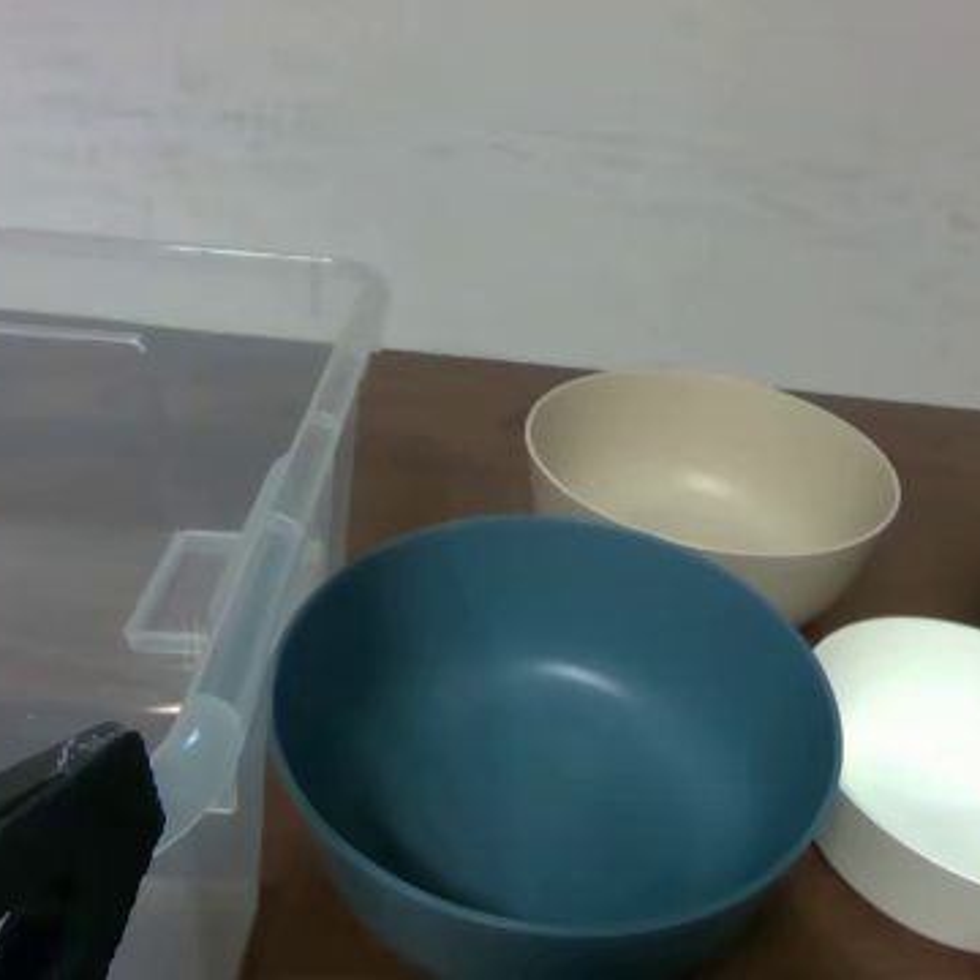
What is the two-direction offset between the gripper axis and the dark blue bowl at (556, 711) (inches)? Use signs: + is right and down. (-0.2, 5.7)
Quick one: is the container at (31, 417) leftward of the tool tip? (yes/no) yes
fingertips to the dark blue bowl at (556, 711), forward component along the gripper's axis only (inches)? 7.7
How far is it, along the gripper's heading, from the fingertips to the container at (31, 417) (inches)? 10.4
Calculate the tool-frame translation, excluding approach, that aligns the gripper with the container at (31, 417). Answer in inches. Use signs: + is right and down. (-8.6, 2.0)
